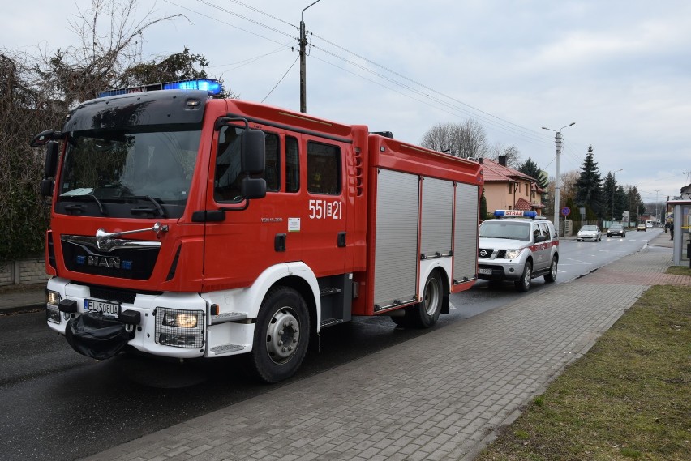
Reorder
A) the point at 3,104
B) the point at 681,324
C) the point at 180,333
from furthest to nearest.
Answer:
the point at 3,104 → the point at 681,324 → the point at 180,333

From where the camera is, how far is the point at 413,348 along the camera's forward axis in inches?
280

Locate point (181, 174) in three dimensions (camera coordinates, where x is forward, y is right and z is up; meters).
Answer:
(4.83, -1.43, 0.49)

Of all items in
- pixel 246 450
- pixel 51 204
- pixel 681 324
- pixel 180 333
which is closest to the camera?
pixel 246 450

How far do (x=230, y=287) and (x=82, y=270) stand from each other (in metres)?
1.50

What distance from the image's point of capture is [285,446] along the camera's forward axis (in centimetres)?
392

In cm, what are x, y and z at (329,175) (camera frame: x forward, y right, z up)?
(630, -18, 62)

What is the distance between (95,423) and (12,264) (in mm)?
8703

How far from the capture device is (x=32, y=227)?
38.1ft

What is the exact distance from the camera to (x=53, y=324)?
555 centimetres

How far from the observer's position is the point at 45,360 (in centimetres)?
646

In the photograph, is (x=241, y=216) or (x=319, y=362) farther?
(x=319, y=362)

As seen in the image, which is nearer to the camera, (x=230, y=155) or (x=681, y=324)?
(x=230, y=155)

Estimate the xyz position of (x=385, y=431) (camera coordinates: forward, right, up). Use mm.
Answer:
(4227, 305, -1528)

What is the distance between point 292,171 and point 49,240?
8.71 feet

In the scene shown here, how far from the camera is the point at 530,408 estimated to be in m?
4.73

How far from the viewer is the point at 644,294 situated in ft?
41.1

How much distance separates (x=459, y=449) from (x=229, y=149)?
3.12 metres

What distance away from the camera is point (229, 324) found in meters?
5.02

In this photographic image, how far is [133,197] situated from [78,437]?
2.00 metres

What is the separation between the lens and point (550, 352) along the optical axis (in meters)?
6.88

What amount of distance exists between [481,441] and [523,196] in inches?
2709

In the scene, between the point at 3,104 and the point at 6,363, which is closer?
the point at 6,363
